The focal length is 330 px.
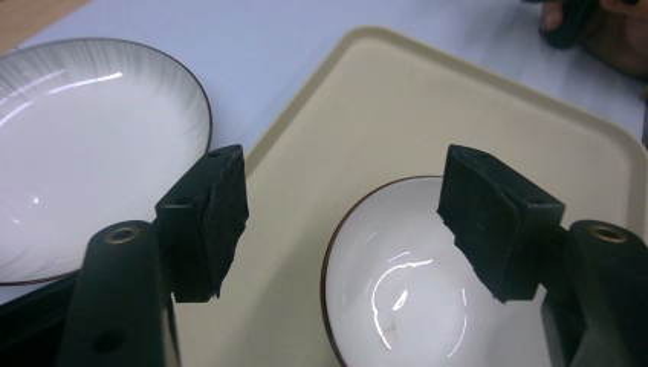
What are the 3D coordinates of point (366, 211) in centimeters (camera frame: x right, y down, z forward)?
(2.1, 1.4, 16.4)

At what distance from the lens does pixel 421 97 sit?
0.283 metres

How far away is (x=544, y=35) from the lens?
328mm

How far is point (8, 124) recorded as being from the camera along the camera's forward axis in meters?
0.231

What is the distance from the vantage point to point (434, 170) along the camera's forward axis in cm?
24.9

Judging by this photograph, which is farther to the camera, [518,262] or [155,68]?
[155,68]

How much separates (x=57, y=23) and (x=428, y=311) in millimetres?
385

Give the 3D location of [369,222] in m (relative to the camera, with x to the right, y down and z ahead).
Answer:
(0.023, 0.019, 0.167)

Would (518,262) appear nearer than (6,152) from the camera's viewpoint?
Yes

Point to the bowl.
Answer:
(398, 282)

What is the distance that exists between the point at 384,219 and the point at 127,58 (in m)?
0.226

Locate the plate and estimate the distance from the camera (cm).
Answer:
(84,153), 23.2 cm

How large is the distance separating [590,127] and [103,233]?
1.130 ft

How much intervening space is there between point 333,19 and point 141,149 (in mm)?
217

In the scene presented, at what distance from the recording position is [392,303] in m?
0.188

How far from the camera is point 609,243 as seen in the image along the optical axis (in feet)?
0.214

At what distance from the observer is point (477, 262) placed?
0.089 meters

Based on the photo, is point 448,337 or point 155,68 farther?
point 155,68

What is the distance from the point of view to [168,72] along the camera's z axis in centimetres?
24.5
